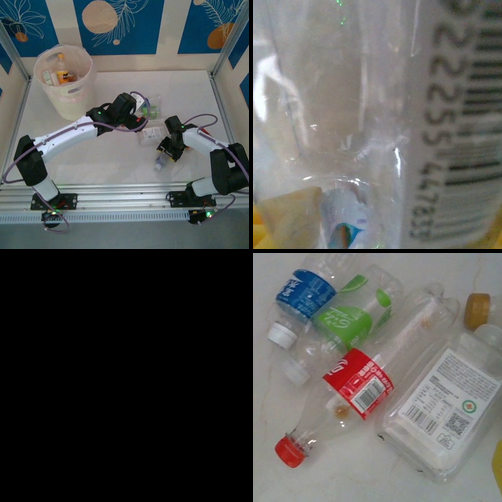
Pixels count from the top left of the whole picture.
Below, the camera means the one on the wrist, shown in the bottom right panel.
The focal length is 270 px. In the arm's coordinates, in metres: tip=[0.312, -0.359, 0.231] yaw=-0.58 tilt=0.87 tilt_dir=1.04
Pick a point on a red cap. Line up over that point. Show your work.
Red cap: pixel (290, 451)
Going straight down, the gripper lands at: (370, 467)
Error right in the picture: about -0.075 m
Error up in the picture: about 0.014 m
Picture right, in the arm's axes = (cos(yaw), sin(yaw)) = (cos(-0.58), sin(-0.58)) = (0.836, -0.548)
Picture up, in the arm's axes = (-sin(yaw), cos(yaw)) = (0.548, 0.836)
Move = error right * picture right + error up * picture up = -0.075 * (0.836, -0.548) + 0.014 * (0.548, 0.836) = (-0.055, 0.053) m
Target = tip + move = (0.312, -0.359) + (-0.055, 0.053) = (0.257, -0.306) m
Distance to move = sqrt((-0.055)^2 + 0.053^2) = 0.076 m
Lined up to begin with (within 0.02 m)? 0.076 >= 0.02, so no
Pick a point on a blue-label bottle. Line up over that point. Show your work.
Blue-label bottle: pixel (307, 293)
Going straight down, the gripper lands at: (370, 467)
Error right in the picture: about -0.062 m
Error up in the picture: about 0.177 m
Picture right, in the arm's axes = (cos(yaw), sin(yaw)) = (cos(-0.58), sin(-0.58)) = (0.836, -0.548)
Picture up, in the arm's axes = (-sin(yaw), cos(yaw)) = (0.548, 0.836)
Move = error right * picture right + error up * picture up = -0.062 * (0.836, -0.548) + 0.177 * (0.548, 0.836) = (0.045, 0.182) m
Target = tip + move = (0.312, -0.359) + (0.045, 0.182) = (0.357, -0.177) m
Distance to move = sqrt(0.045^2 + 0.182^2) = 0.187 m
Lined up to begin with (within 0.02 m)? 0.187 >= 0.02, so no
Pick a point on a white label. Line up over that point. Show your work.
White label: pixel (446, 401)
Going straight down, the gripper lands at: (370, 467)
Error right in the picture: about 0.074 m
Error up in the picture: about 0.055 m
Picture right, in the arm's axes = (cos(yaw), sin(yaw)) = (cos(-0.58), sin(-0.58)) = (0.836, -0.548)
Picture up, in the arm's axes = (-sin(yaw), cos(yaw)) = (0.548, 0.836)
Move = error right * picture right + error up * picture up = 0.074 * (0.836, -0.548) + 0.055 * (0.548, 0.836) = (0.092, 0.005) m
Target = tip + move = (0.312, -0.359) + (0.092, 0.005) = (0.404, -0.354) m
Distance to move = sqrt(0.092^2 + 0.005^2) = 0.092 m
Lined up to begin with (within 0.02 m)? 0.092 >= 0.02, so no
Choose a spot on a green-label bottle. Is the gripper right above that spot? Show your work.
Green-label bottle: pixel (353, 315)
Going straight down, the gripper lands at: (370, 467)
Error right in the picture: about -0.011 m
Error up in the picture: about 0.147 m
Picture right, in the arm's axes = (cos(yaw), sin(yaw)) = (cos(-0.58), sin(-0.58)) = (0.836, -0.548)
Picture up, in the arm's axes = (-sin(yaw), cos(yaw)) = (0.548, 0.836)
Move = error right * picture right + error up * picture up = -0.011 * (0.836, -0.548) + 0.147 * (0.548, 0.836) = (0.071, 0.129) m
Target = tip + move = (0.312, -0.359) + (0.071, 0.129) = (0.383, -0.230) m
Distance to move = sqrt(0.071^2 + 0.129^2) = 0.147 m
Lined up (within 0.02 m)? 0.147 >= 0.02, so no
